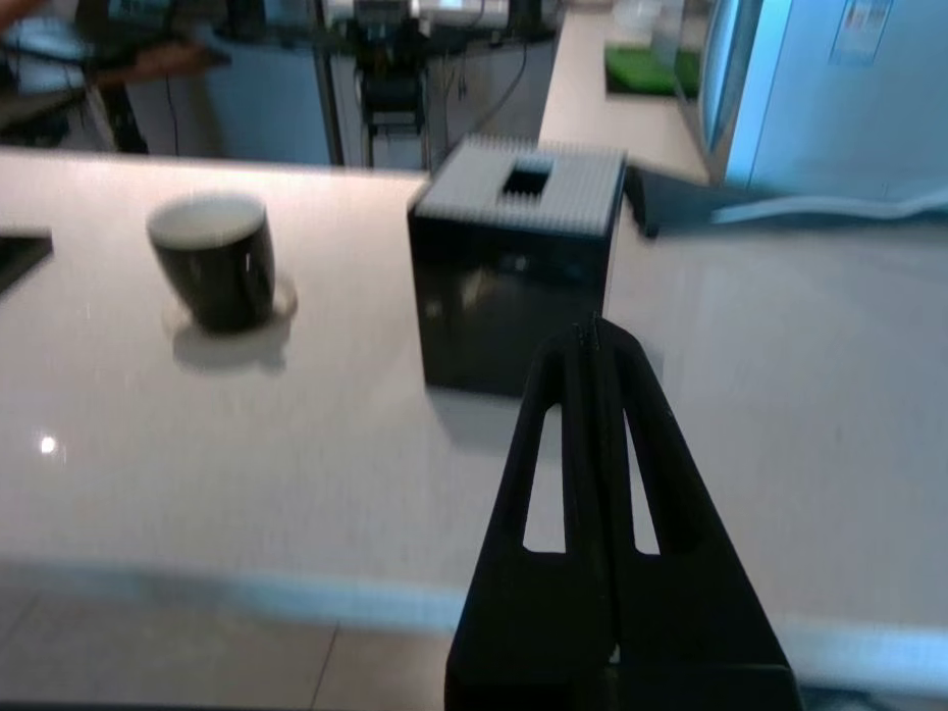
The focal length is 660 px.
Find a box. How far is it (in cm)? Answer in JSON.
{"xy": [512, 275], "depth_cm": 42.6}
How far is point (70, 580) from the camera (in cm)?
38.1
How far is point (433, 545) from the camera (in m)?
0.391
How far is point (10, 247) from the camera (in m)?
0.630
